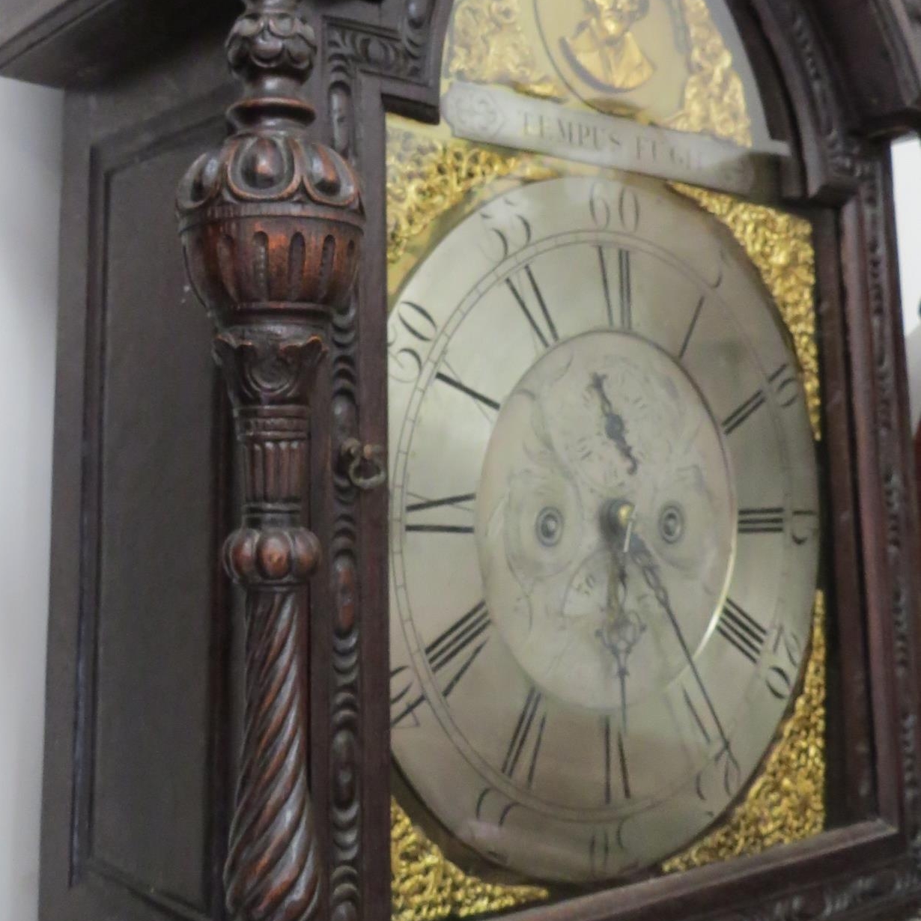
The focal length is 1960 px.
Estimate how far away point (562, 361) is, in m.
0.825
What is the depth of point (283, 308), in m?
0.659
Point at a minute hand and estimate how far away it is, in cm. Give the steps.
Pixel: (667, 607)
Opposite edges: (631, 529), (732, 758)
Apparent span = √((732 - 631)² + (758 - 529)²) = 250 px
True span ≈ 10.8 cm
Distance from the camera = focal length × true span / apparent span = 1960 × 10.8 / 250 = 84.7 cm
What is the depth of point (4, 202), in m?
0.908
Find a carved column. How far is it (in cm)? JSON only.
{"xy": [272, 364], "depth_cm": 66.0}
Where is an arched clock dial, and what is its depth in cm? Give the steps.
Pixel: (592, 525)
Opposite edges: (587, 878), (598, 182)
Apparent span = √((598 - 587)² + (878 - 182)²) = 696 px
True span ≈ 29.3 cm
Distance from the camera = focal length × true span / apparent span = 1960 × 29.3 / 696 = 82.5 cm
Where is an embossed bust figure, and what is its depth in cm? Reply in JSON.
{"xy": [609, 25], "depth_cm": 88.7}
